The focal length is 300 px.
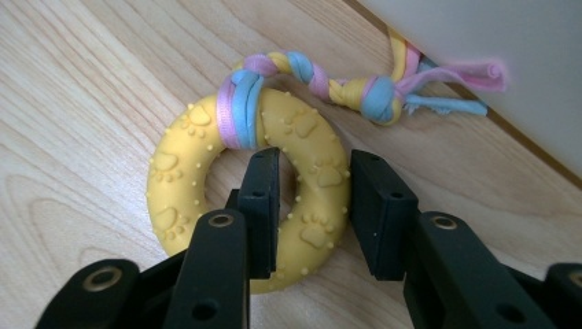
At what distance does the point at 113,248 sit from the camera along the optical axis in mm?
113

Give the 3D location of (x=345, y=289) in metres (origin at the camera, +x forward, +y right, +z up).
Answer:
(0.106, 0.019, -0.045)

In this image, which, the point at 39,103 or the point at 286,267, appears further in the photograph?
the point at 39,103

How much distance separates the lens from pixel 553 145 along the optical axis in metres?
0.096

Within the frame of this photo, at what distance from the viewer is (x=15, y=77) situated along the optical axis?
0.128 meters

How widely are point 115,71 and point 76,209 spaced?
2.30 inches

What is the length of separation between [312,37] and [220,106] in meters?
0.060

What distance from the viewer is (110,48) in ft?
0.418

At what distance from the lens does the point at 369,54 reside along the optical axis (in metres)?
0.120

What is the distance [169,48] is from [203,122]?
0.196 feet

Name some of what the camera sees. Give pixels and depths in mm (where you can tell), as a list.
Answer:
- ring [185, 170]
- white bin [481, 34]: 85 mm

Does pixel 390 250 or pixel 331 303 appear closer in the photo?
pixel 390 250

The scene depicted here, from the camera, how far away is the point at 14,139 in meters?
0.123

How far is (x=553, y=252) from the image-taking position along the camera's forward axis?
0.104 meters

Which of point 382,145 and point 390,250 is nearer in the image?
point 390,250

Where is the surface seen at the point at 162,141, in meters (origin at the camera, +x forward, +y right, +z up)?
(0.088, -0.038, 0.007)

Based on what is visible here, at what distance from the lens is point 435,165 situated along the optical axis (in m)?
0.111

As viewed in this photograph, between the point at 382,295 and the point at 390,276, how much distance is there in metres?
0.031
